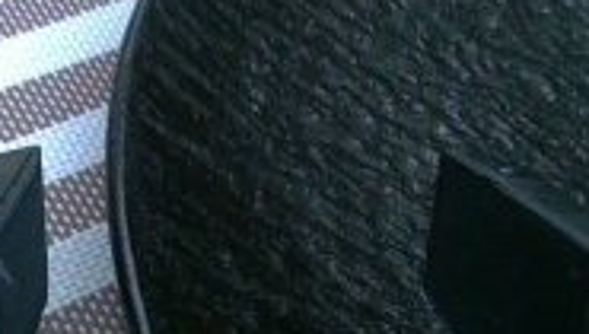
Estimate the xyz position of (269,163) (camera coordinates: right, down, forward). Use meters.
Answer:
(-0.005, -0.001, 0.130)

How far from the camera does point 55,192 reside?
0.412ft

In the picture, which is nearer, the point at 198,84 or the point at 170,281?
the point at 170,281

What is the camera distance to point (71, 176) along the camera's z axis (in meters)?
0.13

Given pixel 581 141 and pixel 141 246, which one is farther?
pixel 581 141

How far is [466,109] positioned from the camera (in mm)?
163

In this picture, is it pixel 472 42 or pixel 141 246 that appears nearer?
pixel 141 246

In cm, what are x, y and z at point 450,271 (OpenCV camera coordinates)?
(2.1, 1.5, 10.2)

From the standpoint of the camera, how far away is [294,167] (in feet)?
0.44

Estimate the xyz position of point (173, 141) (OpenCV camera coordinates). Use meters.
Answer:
(-0.021, -0.004, 0.116)

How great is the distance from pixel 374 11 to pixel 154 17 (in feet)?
0.19

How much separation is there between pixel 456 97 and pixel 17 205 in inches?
4.31

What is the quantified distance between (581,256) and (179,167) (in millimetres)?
62

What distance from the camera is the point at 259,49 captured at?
5.48 inches

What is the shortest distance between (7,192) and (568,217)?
0.214ft

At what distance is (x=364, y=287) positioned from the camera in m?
0.13

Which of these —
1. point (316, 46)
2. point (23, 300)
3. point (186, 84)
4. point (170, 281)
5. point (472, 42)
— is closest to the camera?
point (23, 300)

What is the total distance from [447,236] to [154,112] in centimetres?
5.1

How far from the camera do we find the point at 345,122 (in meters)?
0.14

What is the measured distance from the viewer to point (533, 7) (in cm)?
18.5

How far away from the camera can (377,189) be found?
142mm

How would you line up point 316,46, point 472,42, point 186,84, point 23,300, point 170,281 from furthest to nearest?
point 472,42 > point 316,46 > point 186,84 > point 170,281 > point 23,300

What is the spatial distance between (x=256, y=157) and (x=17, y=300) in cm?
5.8
